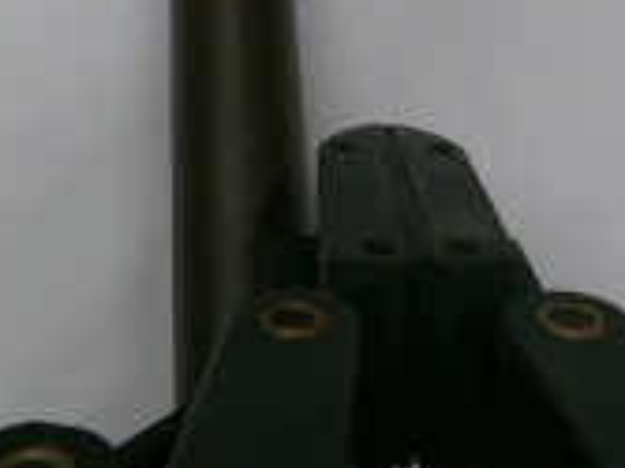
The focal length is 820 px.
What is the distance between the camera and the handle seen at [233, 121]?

About 0.101 metres

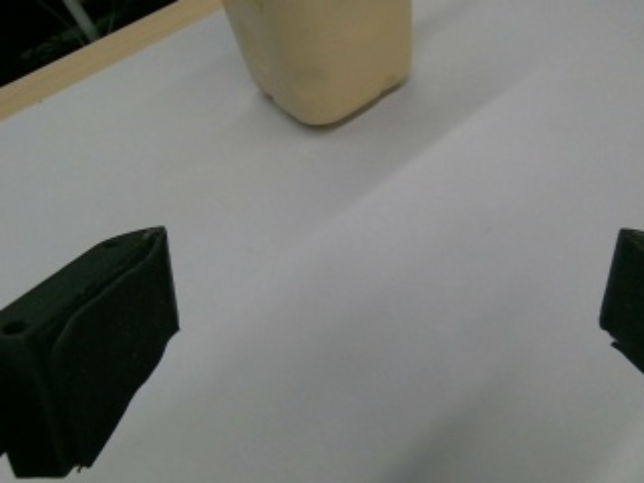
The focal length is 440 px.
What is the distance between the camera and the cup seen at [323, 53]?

About 0.211 metres

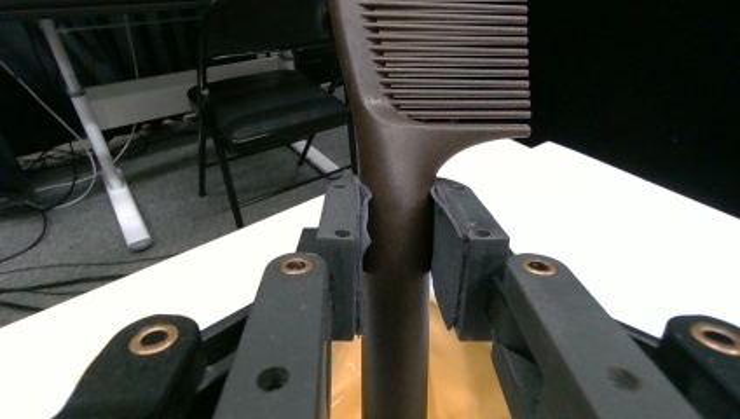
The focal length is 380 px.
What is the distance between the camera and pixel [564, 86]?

About 1.048 metres

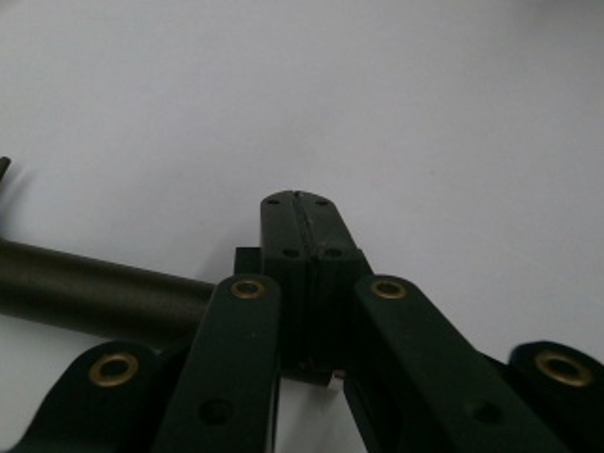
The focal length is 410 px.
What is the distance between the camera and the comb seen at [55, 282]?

About 0.094 metres

